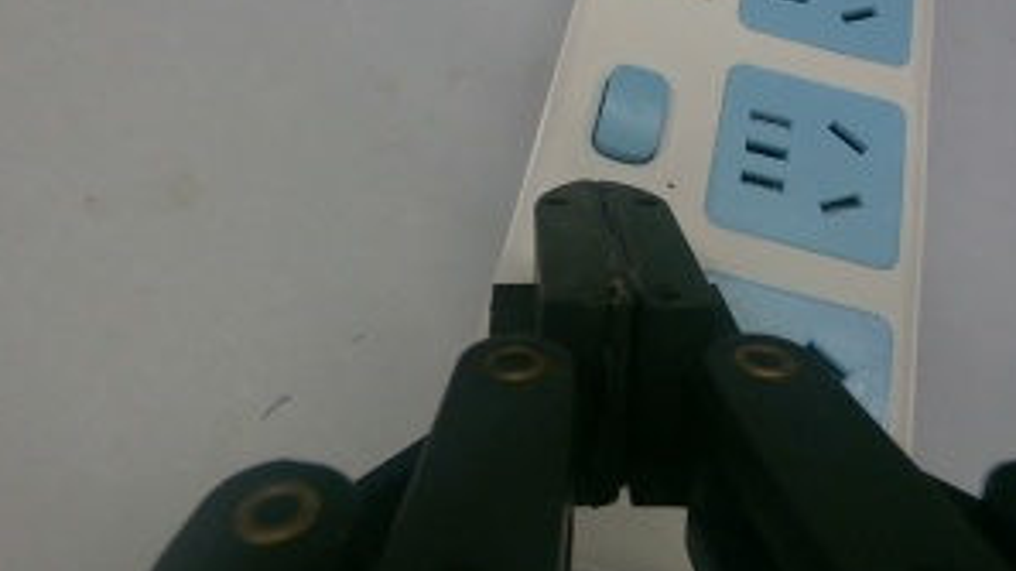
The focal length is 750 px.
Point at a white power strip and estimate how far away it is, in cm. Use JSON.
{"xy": [740, 100], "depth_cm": 13.7}
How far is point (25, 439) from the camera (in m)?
0.135
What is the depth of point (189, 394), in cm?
13.9
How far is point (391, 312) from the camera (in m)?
0.148
